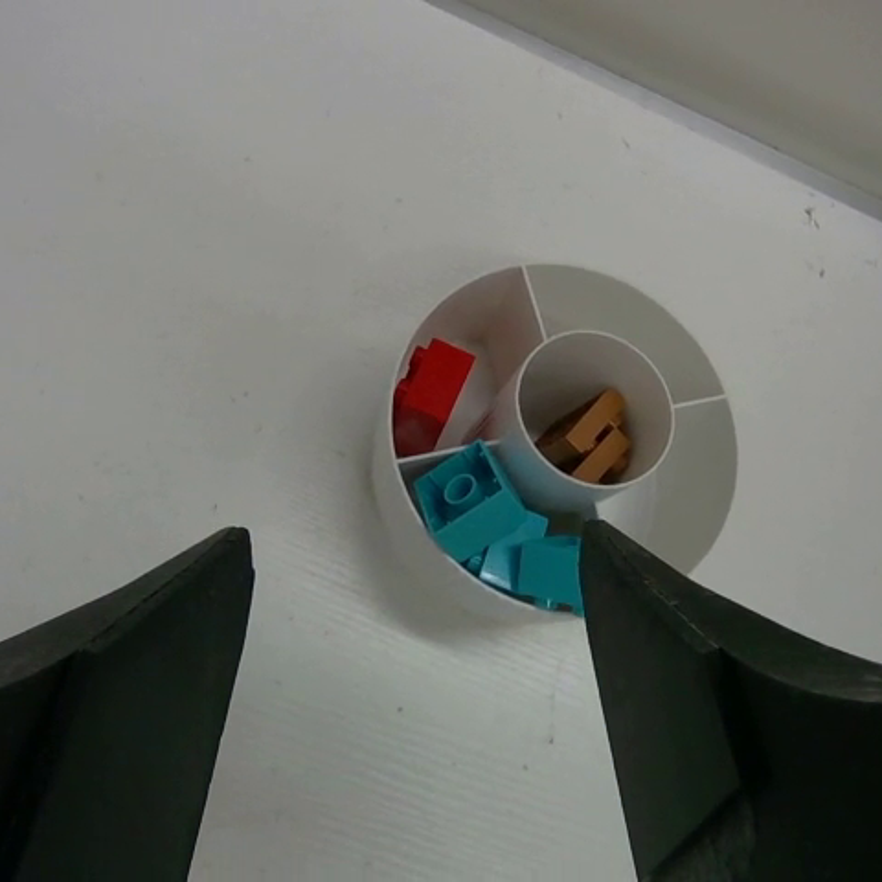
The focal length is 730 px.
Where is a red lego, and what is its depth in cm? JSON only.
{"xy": [427, 394], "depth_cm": 28.2}
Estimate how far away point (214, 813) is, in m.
0.309
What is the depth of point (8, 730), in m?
0.065
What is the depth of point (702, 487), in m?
0.310
